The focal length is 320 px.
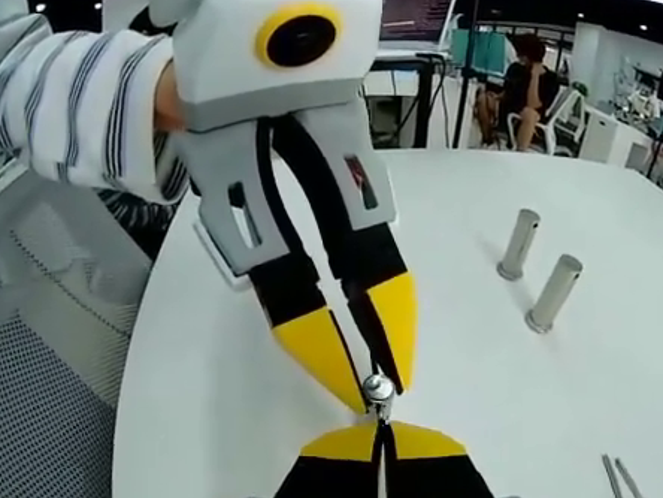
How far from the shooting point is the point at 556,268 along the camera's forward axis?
0.596ft

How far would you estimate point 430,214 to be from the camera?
347mm

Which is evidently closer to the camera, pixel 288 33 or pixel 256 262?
pixel 288 33

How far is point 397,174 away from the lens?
1.447 feet

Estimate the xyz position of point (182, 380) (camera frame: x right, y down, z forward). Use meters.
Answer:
(-0.106, 0.087, 0.189)

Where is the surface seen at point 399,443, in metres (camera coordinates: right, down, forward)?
(0.021, 0.063, 0.087)

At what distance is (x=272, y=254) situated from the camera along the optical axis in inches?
4.40

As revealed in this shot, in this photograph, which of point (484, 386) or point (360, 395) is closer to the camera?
point (360, 395)

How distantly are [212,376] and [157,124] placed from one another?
0.522 feet

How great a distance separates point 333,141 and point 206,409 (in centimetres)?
17.1

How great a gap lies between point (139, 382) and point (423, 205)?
13.42 inches

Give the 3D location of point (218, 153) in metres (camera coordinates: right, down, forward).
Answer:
(-0.044, -0.038, 0.115)

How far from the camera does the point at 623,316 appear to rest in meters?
0.203

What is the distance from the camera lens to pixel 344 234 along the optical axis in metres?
0.124

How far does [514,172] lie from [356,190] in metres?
0.463

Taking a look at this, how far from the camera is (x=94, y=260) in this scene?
0.763 feet

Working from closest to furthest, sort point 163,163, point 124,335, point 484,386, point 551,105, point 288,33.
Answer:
point 288,33 < point 163,163 < point 484,386 < point 124,335 < point 551,105

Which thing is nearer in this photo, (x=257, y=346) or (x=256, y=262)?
(x=256, y=262)

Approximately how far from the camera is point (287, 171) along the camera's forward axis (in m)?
0.463

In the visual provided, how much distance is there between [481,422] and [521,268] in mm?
156

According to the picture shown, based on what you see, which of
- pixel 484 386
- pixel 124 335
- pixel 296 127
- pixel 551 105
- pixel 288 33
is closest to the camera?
pixel 288 33

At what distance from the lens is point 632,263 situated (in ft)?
0.873

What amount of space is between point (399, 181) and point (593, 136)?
3171 millimetres
